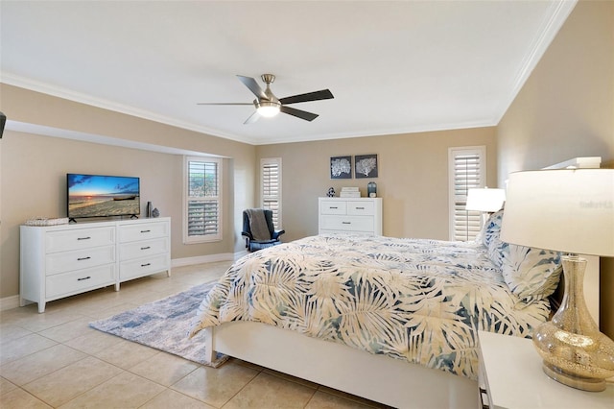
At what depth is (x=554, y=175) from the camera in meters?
0.93

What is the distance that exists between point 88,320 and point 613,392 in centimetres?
400

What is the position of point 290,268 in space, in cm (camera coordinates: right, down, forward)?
(-12, 46, 206)

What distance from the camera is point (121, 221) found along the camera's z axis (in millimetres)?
4012

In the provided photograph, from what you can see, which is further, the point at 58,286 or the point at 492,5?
the point at 58,286

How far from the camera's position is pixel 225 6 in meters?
1.86

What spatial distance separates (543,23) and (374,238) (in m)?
2.25

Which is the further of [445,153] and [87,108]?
[445,153]

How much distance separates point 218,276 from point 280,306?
306 centimetres

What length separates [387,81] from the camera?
118 inches

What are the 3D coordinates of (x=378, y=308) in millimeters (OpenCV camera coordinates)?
(431, 628, 1721)

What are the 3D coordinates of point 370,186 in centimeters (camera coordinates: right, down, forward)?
(116, -32, 517)

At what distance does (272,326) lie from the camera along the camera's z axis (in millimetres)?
2041

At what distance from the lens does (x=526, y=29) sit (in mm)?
2088

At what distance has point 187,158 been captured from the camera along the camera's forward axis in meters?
5.47

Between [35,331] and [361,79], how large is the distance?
13.4 feet

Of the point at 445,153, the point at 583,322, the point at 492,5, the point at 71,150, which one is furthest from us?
the point at 445,153

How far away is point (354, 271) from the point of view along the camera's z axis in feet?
6.17

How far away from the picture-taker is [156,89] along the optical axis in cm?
329

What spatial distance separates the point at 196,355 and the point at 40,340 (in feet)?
5.04

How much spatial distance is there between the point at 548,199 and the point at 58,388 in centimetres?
300

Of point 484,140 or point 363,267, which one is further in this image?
point 484,140

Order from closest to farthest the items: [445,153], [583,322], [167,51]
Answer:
[583,322] < [167,51] < [445,153]
